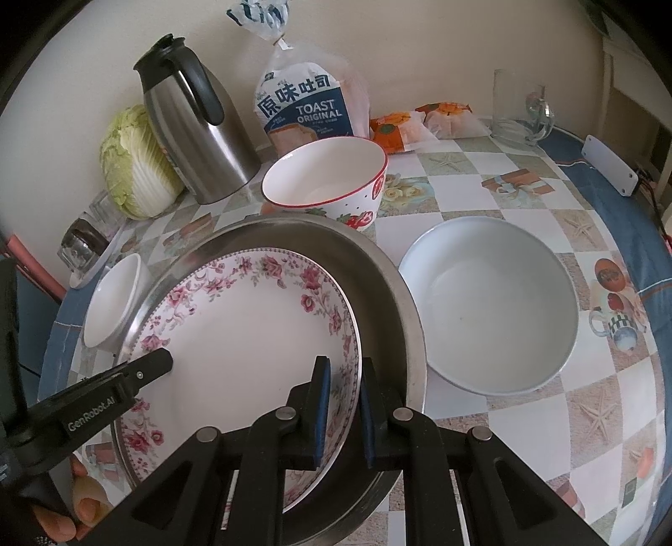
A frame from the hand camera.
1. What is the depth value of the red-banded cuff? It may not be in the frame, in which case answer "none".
none
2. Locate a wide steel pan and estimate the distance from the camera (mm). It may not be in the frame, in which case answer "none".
403,303, 123 millimeters
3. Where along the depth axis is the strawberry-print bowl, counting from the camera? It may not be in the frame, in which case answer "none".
252 millimeters
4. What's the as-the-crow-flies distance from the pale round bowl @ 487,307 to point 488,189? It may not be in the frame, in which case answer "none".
163 millimeters
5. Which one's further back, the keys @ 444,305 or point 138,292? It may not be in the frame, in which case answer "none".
none
